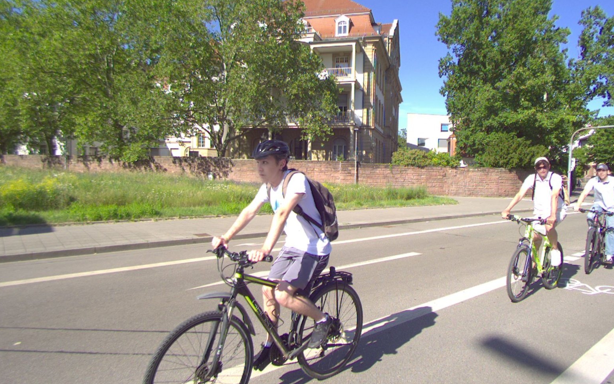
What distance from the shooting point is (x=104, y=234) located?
9.06m

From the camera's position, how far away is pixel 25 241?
8141 mm

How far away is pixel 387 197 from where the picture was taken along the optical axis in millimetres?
20383

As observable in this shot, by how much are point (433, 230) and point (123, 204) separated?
31.8 ft

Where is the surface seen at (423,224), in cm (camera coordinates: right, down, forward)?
(405, 106, 1349)

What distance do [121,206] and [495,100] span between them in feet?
102

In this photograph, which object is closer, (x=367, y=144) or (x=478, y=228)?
(x=478, y=228)

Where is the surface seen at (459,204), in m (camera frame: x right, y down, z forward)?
(8.05, 0.64, 20.36)

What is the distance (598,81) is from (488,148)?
925 centimetres

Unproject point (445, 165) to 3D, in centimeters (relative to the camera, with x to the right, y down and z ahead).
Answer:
(1072, -199, 2976)

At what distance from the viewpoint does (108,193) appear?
484 inches

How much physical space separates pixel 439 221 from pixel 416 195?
25.1ft

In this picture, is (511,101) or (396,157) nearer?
(396,157)

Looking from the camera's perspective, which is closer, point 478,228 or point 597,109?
point 478,228

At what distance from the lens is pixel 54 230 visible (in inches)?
363

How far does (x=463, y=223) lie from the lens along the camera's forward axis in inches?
539

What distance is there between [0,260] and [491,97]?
34014 millimetres

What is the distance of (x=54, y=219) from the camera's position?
10.1m

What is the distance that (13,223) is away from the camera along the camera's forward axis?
31.5ft

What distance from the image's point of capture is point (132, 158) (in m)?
32.7

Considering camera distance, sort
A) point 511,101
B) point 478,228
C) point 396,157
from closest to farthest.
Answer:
point 478,228 < point 396,157 < point 511,101

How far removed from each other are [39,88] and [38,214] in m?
32.5

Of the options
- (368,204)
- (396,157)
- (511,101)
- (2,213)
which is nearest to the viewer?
(2,213)
